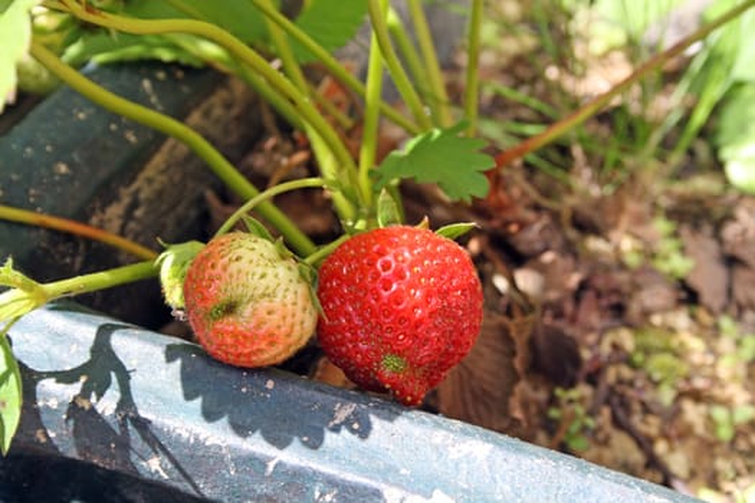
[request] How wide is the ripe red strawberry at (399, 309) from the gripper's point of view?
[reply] Roughly 3.1 cm.
